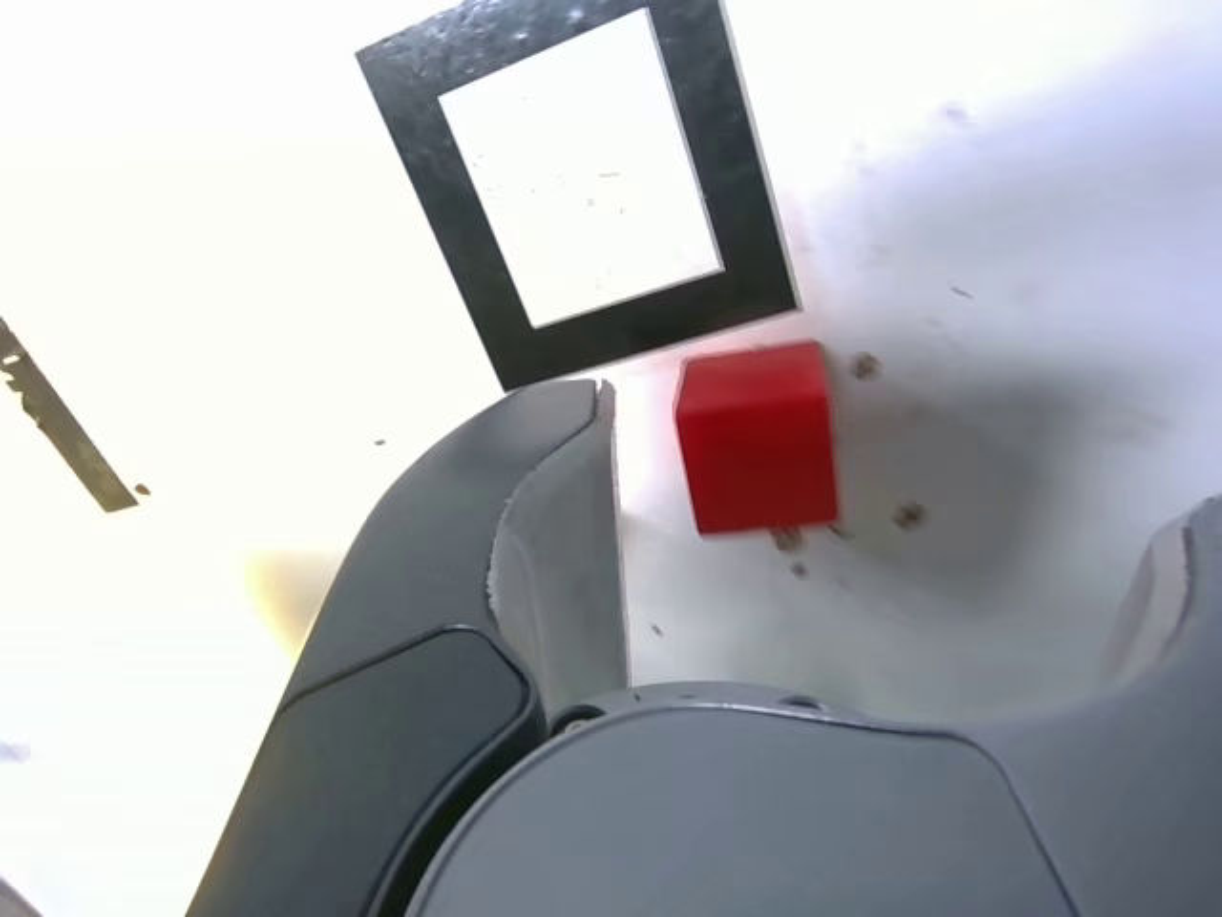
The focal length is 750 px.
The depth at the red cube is 8in.
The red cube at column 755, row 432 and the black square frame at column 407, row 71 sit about 5in from each other.
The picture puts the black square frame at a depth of 8in.
